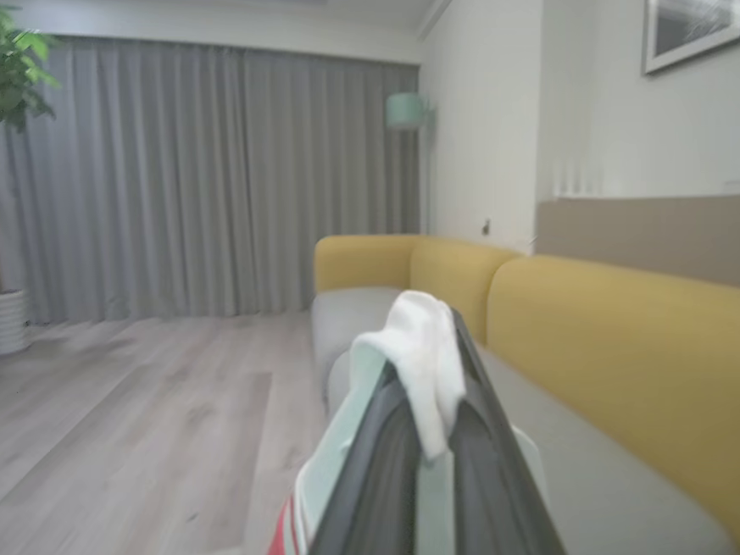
Along the camera's viewing axis, the tan panel located at (734, 235) is 0.87 metres out.
Taking depth into account, the lamp located at (405, 108) and the tan panel located at (734, 235) are 2.46 metres apart.
Relative to the camera, the lamp located at (405, 108) sits at a depth of 2.98 metres.
The distance between the lens and the point at (431, 190) is 3.28 metres.
